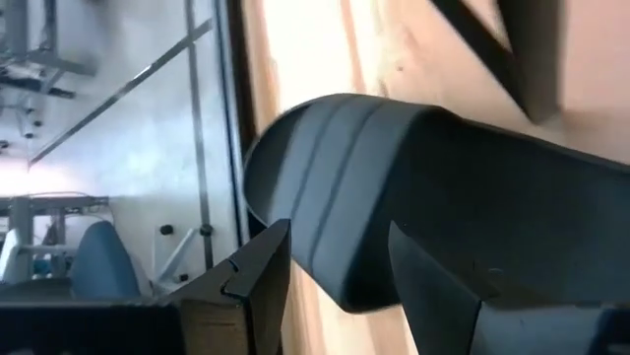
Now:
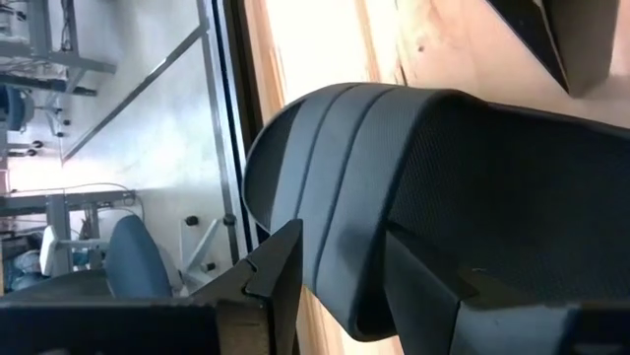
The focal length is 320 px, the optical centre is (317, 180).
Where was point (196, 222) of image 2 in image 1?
[171, 231]
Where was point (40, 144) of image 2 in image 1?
[6, 144]
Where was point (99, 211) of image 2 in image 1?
[67, 217]
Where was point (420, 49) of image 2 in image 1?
[399, 69]
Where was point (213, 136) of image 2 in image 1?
[193, 145]
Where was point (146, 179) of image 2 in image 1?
[120, 186]
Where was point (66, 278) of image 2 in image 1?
[25, 286]
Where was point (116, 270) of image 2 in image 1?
[83, 278]
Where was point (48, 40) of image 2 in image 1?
[26, 39]
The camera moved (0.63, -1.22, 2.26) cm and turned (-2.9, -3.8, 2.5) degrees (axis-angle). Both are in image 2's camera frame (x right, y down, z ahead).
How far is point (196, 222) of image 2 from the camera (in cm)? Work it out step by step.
Match in image 1: (171, 231)
Lens distortion: small
With the camera's turn undone = (171, 231) rotated by (2.9, 3.8, -2.5) degrees = (199, 219)
Shift in x = 199 − 196 = 3 px, too small to triangulate
Depth ≈ 197.7 cm
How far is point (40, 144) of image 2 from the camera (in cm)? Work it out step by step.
Match in image 1: (6, 144)
Lens distortion: small
With the camera's turn undone = (6, 144) rotated by (2.9, 3.8, -2.5) degrees = (42, 143)
Shift in x = 42 − 40 = 2 px, too small to triangulate
Depth ≈ 387.7 cm
